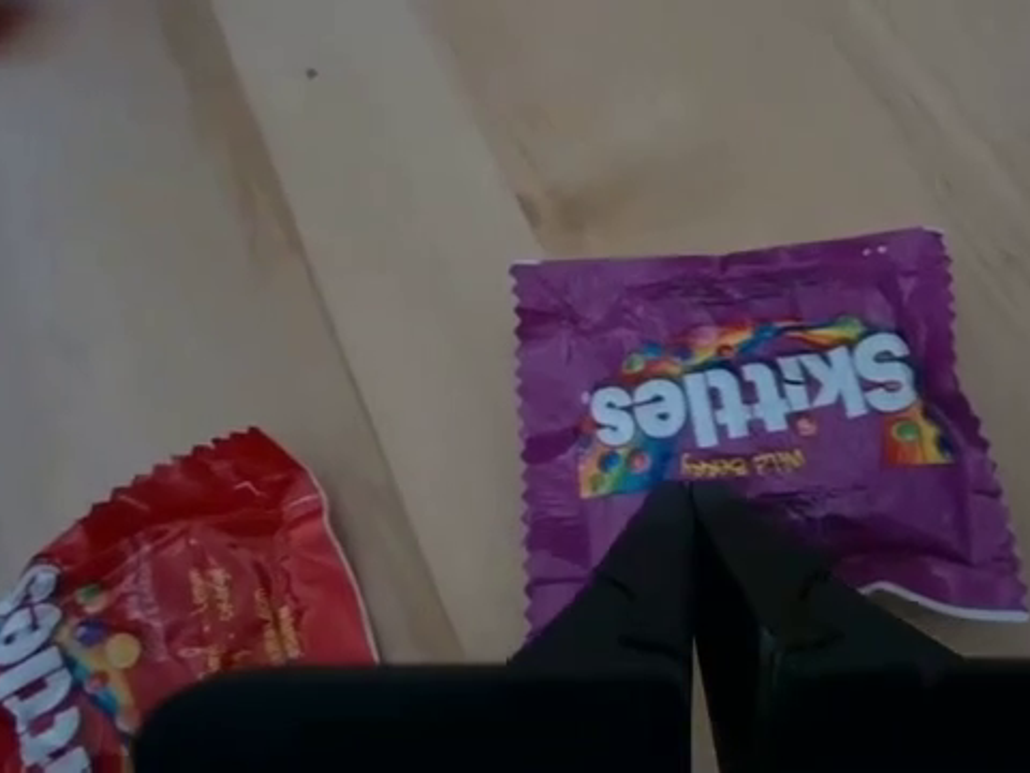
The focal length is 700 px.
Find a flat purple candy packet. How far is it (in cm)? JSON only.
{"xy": [758, 439], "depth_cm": 11.7}
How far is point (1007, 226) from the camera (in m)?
0.14
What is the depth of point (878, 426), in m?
0.12
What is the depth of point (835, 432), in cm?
11.7
